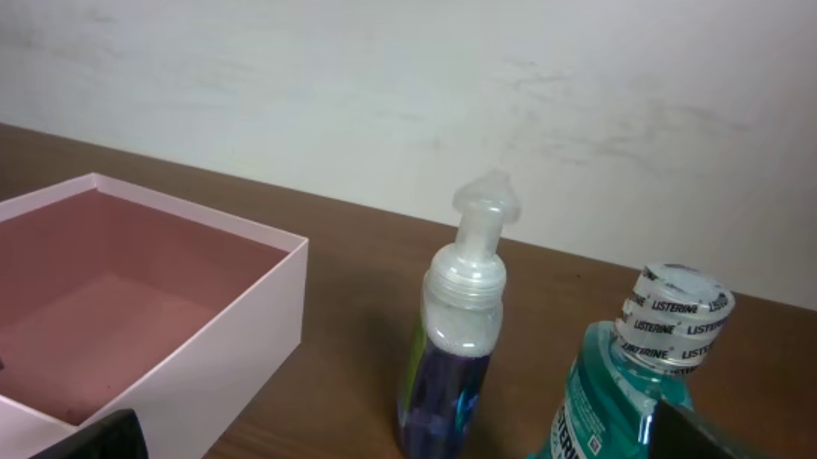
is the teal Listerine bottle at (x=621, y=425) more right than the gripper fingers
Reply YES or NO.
YES
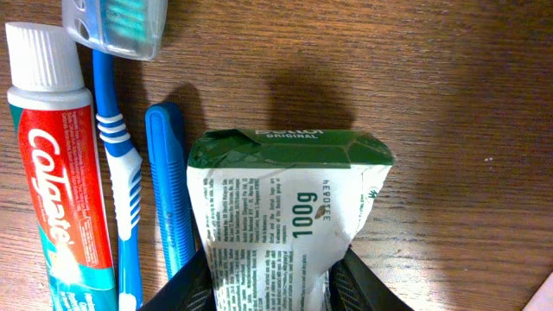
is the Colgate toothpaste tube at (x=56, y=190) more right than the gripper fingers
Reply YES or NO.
NO
